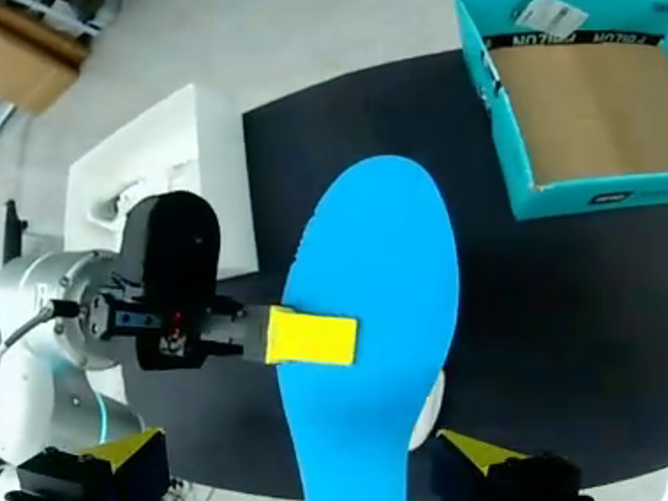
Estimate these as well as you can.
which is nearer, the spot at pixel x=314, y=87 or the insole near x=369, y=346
The insole near x=369, y=346.
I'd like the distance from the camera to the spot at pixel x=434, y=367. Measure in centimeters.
15.9 cm.
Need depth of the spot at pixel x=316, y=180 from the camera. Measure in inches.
23.3 in.
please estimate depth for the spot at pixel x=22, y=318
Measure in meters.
0.226 m.
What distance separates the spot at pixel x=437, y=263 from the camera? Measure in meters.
0.170 m.
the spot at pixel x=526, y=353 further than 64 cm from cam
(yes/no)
No.
